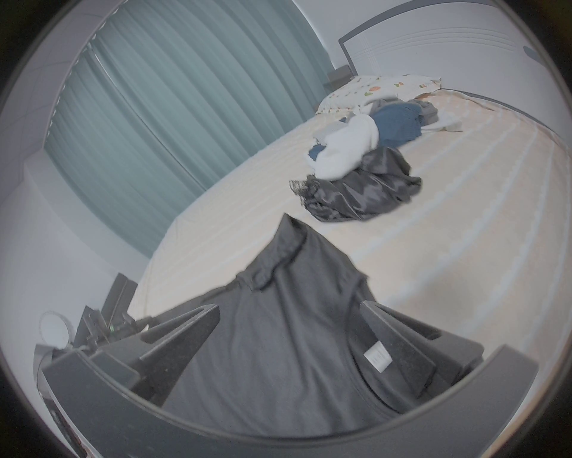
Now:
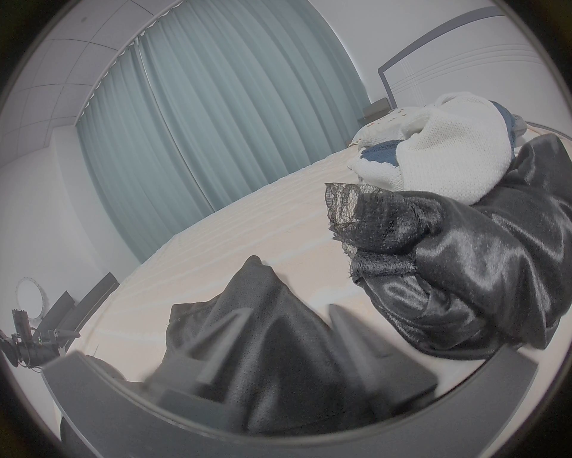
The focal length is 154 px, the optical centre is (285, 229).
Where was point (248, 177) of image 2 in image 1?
[229, 151]
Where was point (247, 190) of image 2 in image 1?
[230, 164]
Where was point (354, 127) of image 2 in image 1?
[320, 91]
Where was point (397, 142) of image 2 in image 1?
[321, 149]
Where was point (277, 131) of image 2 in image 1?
[248, 105]
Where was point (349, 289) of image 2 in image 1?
[304, 210]
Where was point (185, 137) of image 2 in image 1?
[162, 127]
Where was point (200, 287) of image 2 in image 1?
[239, 231]
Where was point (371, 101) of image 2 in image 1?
[334, 67]
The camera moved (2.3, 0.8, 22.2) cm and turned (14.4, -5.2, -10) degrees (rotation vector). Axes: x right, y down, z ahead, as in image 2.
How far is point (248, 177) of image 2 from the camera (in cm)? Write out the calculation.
In image 1: (229, 151)
Lens distortion: too large to triangulate
Depth ~ 128.3 cm
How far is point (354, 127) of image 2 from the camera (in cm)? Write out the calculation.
In image 1: (320, 91)
Lens distortion: too large to triangulate
Depth ~ 114.7 cm
